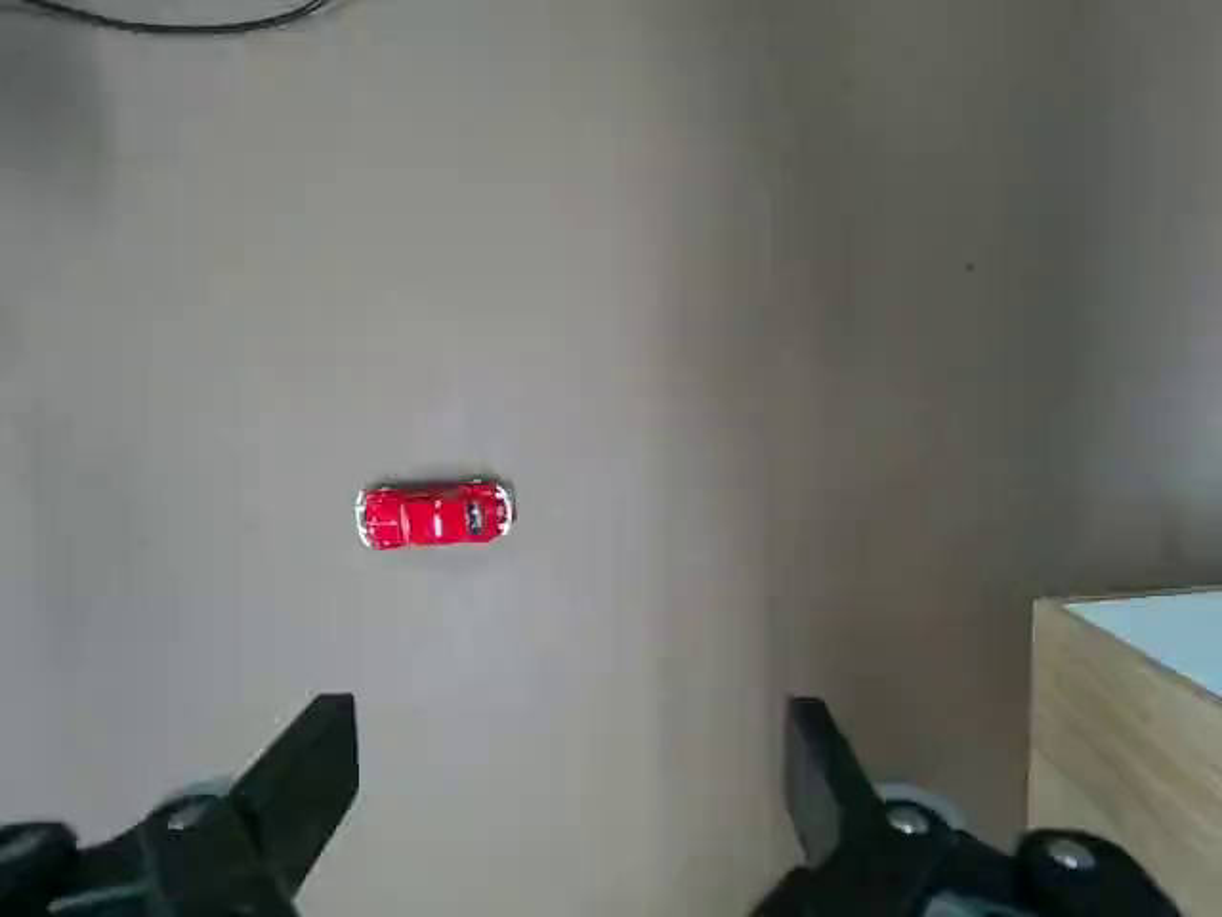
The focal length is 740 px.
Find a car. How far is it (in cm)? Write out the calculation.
Location: (434, 518)
Opposite edges: (355, 518), (512, 508)
Apparent span = sqrt((512 - 355)^2 + (518 - 508)^2) = 157 px
Real span: about 11.8 cm
Distance from the camera = focal length * real span / apparent span = 740 * 11.8 / 157 = 55.6 cm
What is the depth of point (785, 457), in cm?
56.5
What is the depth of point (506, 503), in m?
0.559
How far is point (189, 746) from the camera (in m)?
0.601
